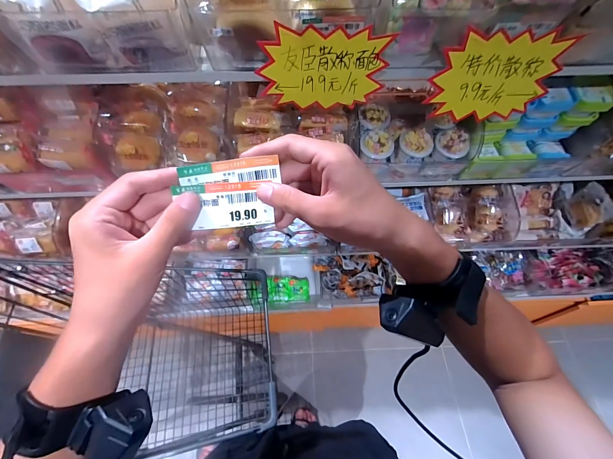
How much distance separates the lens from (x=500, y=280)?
109.9 centimetres

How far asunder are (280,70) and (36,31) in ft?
1.054

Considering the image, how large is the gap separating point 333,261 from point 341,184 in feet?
2.609

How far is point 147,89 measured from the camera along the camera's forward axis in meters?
0.596

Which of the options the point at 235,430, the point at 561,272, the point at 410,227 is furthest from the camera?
the point at 561,272

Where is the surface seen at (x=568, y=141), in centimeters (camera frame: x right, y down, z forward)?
(58.8, -19.9, 67.5)

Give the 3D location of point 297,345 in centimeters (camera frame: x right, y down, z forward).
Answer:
(-4.2, 55.2, 142.7)

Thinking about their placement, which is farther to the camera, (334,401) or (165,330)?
(334,401)

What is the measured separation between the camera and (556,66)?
44.1 cm

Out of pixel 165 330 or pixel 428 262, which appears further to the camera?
pixel 165 330

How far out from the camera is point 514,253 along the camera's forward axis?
1.120 m

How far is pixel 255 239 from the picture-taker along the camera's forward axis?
0.805m

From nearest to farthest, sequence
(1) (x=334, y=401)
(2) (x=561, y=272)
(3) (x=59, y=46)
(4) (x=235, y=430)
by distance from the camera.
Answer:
(3) (x=59, y=46)
(4) (x=235, y=430)
(2) (x=561, y=272)
(1) (x=334, y=401)

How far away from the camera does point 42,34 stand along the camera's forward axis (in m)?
0.388

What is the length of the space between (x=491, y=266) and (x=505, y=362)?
962mm

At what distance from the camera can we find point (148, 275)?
212mm

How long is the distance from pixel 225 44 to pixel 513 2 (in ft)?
1.235

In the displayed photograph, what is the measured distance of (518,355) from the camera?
10.65 inches

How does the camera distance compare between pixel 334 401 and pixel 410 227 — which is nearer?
pixel 410 227

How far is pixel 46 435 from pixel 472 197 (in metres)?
1.002

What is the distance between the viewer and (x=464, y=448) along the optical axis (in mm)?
1241

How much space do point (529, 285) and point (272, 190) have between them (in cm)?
130.1

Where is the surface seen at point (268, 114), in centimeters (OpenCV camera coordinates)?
(-7.5, -22.7, 58.6)
